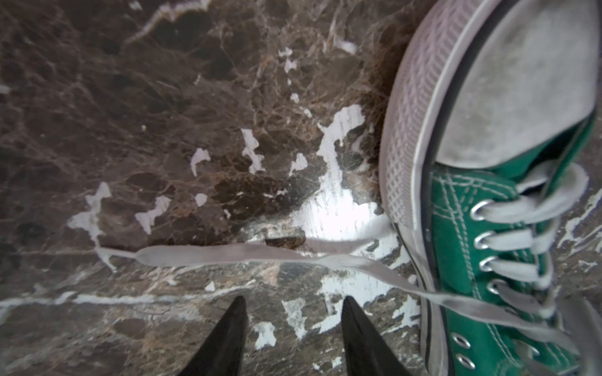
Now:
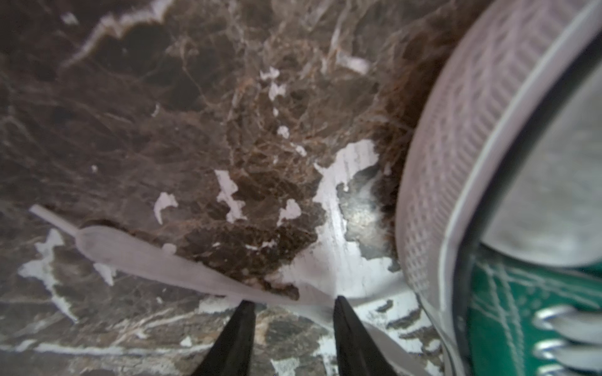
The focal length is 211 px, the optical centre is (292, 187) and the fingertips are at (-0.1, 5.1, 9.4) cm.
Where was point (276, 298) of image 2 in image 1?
[287, 242]
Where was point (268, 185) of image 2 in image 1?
[282, 142]
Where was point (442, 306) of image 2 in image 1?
[415, 224]
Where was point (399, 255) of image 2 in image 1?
[383, 195]
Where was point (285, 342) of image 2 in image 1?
[294, 282]
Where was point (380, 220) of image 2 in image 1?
[367, 170]
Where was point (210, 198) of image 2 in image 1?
[236, 153]
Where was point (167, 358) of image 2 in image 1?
[193, 304]
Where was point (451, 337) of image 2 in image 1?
[422, 253]
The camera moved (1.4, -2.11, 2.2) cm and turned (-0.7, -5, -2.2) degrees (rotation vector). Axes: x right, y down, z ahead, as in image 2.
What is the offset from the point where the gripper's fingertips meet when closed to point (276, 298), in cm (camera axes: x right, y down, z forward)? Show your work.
Same point in image 1: (287, 242)
Lens distortion: small
Corrected for the turn = (287, 242) rotated by (0.7, 5, 2.2) degrees = (303, 239)
Shift in y = 239 − 298 = -59 px
Pixels from centre = 239 − 187 = 52 px
Depth = (focal length × move down − pixels from centre × move ahead) ÷ shift = (211 × (-2.11) − 52 × 2.2) ÷ (-59) = (-445.21 − 114.4) ÷ (-59) = -559.61 ÷ (-59) = 9.5 cm
Right of the camera ≈ -0.7 cm
Down from the camera ≈ 4.7 cm
Offset = (right, down, depth) − fingertips = (-0.7, 4.7, 9.5) − (-0.1, 5.1, 9.4) = (-0.6, -0.4, 0.1) cm
If I closed now, would that point be between the fingertips? yes
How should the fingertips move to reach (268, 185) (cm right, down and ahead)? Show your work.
Same point in image 1: (282, 142)
Lens distortion: small
Corrected for the turn = (282, 142) rotated by (0.7, 5, 2.2) degrees = (302, 139)
Shift in y = 139 − 185 = -46 px
Pixels from centre = 139 − 187 = -48 px
Depth = (focal length × move down − pixels from centre × move ahead) ÷ shift = (211 × (-2.11) − (-48) × 2.2) ÷ (-46) = (-445.21 − (-105.6)) ÷ (-46) = -339.61 ÷ (-46) = 7.4 cm
Right of the camera = (x − centre x) × depth ÷ focal length = (268 − 292) × 7.4 ÷ 211 = -0.8 cm
Down from the camera = (y − centre y) × depth ÷ focal length = (185 − 187) × 7.4 ÷ 211 = -0.1 cm
Offset = (right, down, depth) − fingertips = (-0.8, -0.1, 7.4) − (-0.1, 5.1, 9.4) = (-0.7, -5.2, -2.0) cm
If I closed now, would that point be between the fingertips? no
